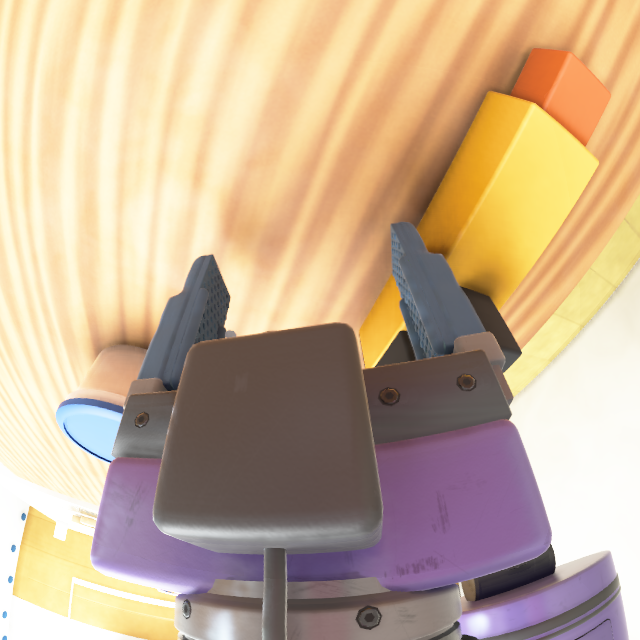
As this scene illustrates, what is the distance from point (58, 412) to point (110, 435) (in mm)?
42

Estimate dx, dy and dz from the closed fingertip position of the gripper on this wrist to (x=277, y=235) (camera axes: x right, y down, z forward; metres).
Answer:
(-0.016, -0.018, 0.018)

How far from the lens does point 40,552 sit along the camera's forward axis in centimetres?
105.4

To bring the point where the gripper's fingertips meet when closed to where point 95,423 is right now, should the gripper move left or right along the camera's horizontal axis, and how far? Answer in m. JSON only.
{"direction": "left", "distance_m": 0.146}

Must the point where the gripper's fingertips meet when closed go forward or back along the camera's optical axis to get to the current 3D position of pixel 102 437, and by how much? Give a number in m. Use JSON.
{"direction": "forward", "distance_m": 0.041}

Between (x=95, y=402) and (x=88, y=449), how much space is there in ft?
0.29

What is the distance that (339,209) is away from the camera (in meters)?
0.17

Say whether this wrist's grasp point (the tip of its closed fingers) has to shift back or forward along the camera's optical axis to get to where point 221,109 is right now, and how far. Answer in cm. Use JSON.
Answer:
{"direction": "back", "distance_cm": 3.0}

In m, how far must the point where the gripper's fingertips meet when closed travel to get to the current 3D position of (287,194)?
0.04

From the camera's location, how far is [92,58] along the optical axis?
0.311ft

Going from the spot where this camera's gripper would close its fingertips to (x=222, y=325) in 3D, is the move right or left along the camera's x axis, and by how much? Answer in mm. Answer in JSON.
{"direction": "left", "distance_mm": 38}

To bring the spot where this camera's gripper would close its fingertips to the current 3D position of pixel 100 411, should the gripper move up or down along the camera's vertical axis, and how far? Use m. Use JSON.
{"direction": "down", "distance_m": 0.085}

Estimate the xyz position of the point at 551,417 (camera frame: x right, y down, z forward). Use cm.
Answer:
(135.0, 56.9, 154.7)

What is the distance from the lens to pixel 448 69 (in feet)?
0.37

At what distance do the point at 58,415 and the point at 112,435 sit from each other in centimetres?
4.4

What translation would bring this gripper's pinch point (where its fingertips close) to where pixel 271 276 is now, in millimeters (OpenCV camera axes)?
(-21, 2, 37)

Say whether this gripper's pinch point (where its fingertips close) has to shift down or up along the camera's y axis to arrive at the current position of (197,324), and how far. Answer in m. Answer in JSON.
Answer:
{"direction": "down", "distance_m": 0.030}

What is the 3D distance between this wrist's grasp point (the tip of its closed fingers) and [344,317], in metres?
0.07

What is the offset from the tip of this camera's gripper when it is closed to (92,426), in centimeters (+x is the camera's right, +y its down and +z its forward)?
(-15.2, 10.3, 3.0)

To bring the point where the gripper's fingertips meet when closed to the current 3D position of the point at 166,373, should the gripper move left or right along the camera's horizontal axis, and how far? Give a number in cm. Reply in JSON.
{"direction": "left", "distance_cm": 4.2}
